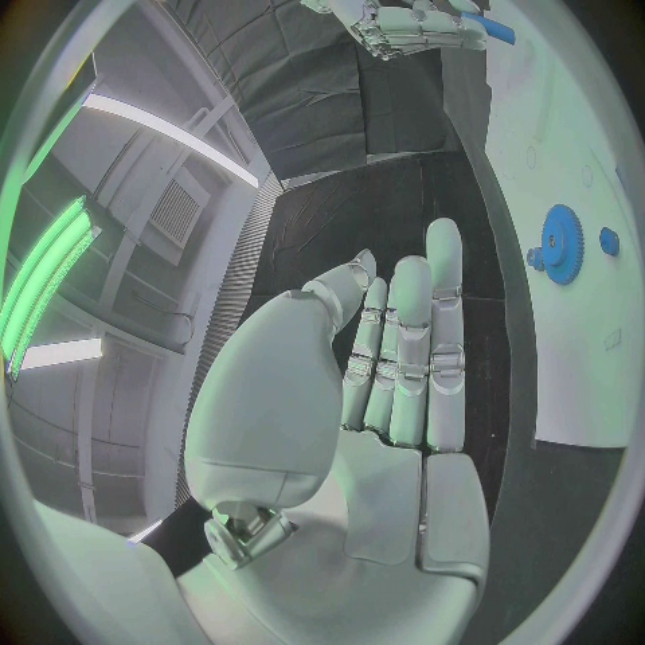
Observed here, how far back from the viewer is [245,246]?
1.240 meters

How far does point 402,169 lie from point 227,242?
1.395 metres

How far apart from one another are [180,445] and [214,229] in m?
1.524

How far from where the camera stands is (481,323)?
1.617 ft

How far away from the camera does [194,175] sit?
1241 mm

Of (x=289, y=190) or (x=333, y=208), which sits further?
(x=289, y=190)

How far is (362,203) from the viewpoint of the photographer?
824 mm

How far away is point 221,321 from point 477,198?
1561 mm

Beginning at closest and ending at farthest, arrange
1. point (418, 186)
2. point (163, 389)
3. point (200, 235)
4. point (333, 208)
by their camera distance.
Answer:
1. point (418, 186)
2. point (333, 208)
3. point (163, 389)
4. point (200, 235)

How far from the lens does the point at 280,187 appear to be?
1.277 meters

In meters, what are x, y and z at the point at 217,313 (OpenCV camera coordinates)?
(-0.773, -0.059, 1.176)

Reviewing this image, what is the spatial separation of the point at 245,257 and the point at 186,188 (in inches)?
35.18

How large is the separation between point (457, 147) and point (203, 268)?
6.425 feet

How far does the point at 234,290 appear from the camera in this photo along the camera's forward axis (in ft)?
3.759

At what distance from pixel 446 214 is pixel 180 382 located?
1.917 m

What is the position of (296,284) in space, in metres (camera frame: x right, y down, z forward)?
(-0.138, -0.152, 0.860)

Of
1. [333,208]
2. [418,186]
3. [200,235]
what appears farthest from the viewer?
[200,235]

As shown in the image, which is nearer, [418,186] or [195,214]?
[418,186]

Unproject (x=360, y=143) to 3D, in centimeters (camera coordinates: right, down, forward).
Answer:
(20.3, -82.6, 83.8)

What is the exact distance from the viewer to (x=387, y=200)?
76.6 centimetres

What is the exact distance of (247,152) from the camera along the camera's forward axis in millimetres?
1706

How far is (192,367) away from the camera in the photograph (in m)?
1.156

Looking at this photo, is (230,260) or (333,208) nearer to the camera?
(333,208)
